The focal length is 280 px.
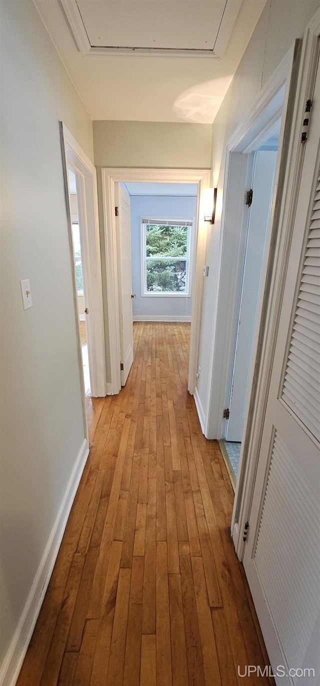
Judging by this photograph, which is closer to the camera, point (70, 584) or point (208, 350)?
point (70, 584)

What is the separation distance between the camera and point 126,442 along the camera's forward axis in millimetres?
2234

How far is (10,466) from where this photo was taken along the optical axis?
97 cm

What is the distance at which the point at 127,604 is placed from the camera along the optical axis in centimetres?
121

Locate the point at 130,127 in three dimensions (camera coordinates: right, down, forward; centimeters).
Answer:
(-24, -172, 224)

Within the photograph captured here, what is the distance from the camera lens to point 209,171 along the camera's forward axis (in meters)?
2.31

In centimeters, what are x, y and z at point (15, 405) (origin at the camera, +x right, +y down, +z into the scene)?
(-52, 22, 100)

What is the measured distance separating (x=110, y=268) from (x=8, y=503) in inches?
80.2

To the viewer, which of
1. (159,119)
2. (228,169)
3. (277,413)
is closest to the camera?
(277,413)

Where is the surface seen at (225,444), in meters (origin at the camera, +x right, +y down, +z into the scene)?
(0.51, 0.80, 2.21)

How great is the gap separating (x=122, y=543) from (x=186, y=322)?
4892 millimetres

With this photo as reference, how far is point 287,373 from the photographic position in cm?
93

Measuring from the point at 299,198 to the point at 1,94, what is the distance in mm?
974

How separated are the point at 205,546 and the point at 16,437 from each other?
1120 millimetres

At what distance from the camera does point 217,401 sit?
2.11 meters

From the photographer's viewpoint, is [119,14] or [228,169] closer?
[119,14]

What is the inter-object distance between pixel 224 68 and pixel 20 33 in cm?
107

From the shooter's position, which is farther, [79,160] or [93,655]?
[79,160]

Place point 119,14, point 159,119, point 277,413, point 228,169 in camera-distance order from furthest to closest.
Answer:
point 159,119 → point 228,169 → point 119,14 → point 277,413

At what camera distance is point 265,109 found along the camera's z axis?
1.12 meters

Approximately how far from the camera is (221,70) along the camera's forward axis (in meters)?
1.55

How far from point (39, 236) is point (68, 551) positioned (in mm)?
1523

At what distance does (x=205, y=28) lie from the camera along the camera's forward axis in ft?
4.13
